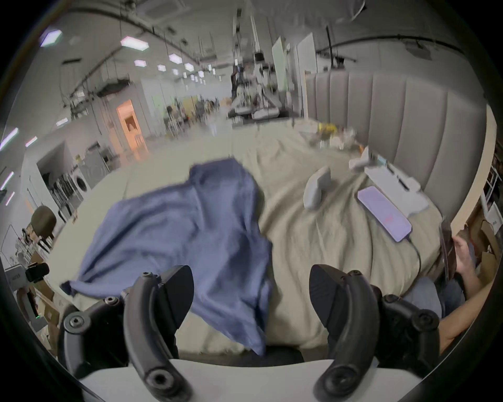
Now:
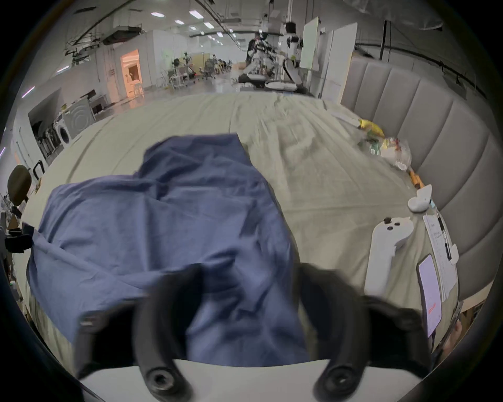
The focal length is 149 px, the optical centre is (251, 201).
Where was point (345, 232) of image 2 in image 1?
[289, 182]
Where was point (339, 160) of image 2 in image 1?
[291, 156]
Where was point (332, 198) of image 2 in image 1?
[283, 172]
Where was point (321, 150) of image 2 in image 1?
[282, 154]
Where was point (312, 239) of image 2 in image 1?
[272, 186]
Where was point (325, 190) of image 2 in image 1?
[280, 170]
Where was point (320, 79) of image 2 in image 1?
[298, 98]
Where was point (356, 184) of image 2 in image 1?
[299, 164]
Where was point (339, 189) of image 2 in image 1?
[288, 168]
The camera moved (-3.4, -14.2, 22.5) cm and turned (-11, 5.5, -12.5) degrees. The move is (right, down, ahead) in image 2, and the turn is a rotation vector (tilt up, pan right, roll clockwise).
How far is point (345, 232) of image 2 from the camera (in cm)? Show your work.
Same point in image 1: (289, 182)
Lens distortion: too large to triangulate
Depth ≈ 15.4 cm
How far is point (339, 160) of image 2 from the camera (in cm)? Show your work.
Same point in image 1: (291, 156)
Lens distortion: too large to triangulate
Depth ≈ 24.8 cm
